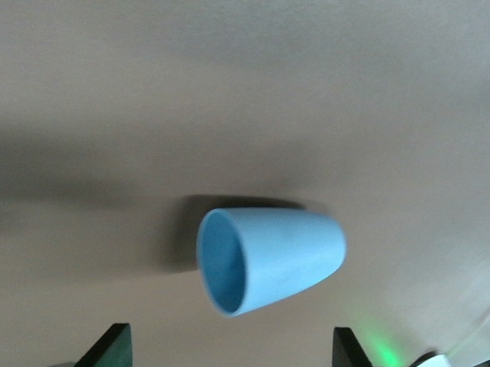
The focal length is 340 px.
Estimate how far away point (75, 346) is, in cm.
29.2
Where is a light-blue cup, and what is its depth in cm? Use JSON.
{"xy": [260, 256], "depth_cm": 22.3}
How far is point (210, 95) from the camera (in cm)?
21.3
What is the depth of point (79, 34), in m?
0.167
